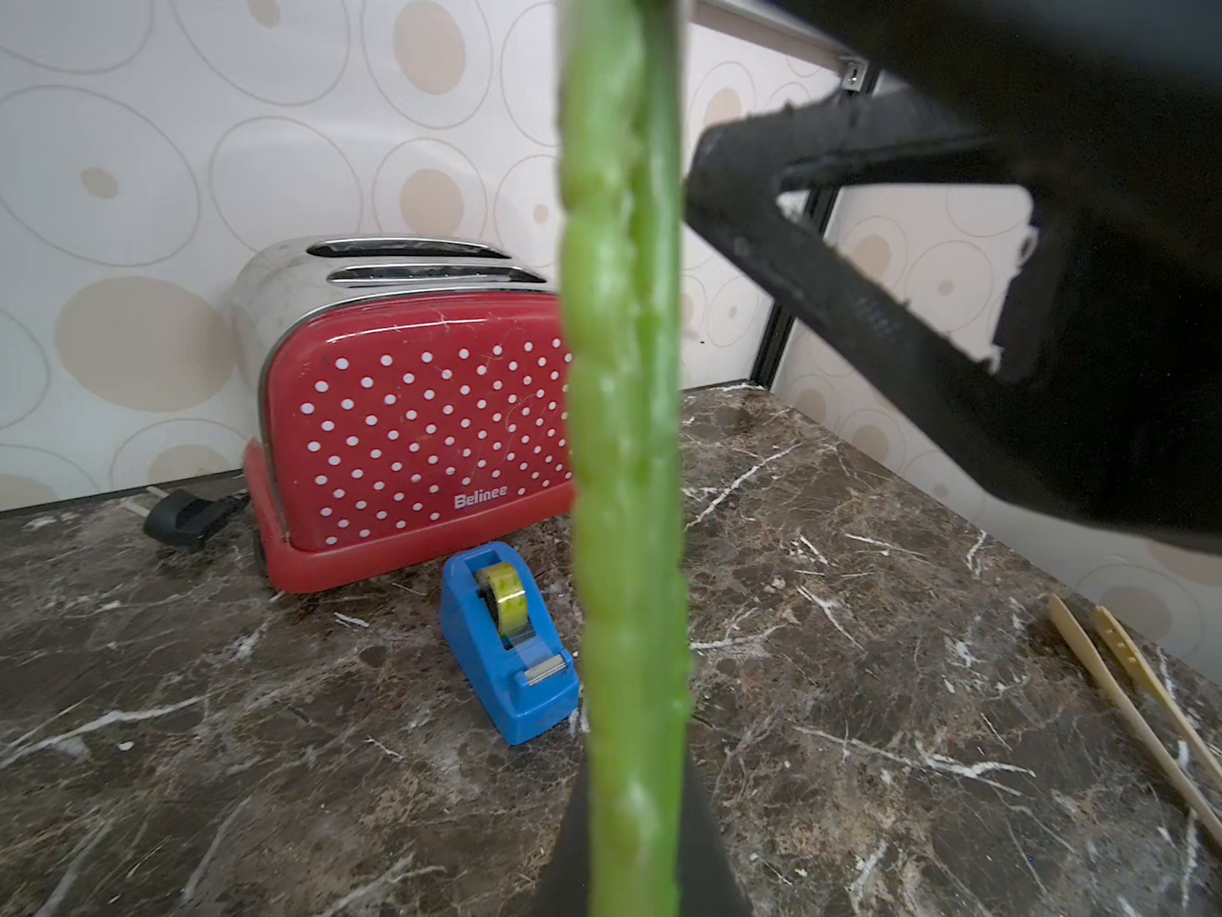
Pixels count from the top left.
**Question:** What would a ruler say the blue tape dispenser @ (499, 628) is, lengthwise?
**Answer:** 12.2 cm

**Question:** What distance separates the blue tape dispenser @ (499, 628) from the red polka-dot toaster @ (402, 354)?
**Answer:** 17.1 cm

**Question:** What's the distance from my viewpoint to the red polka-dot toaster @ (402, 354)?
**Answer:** 31.6 cm

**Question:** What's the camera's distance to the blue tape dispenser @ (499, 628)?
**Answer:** 32.7 cm

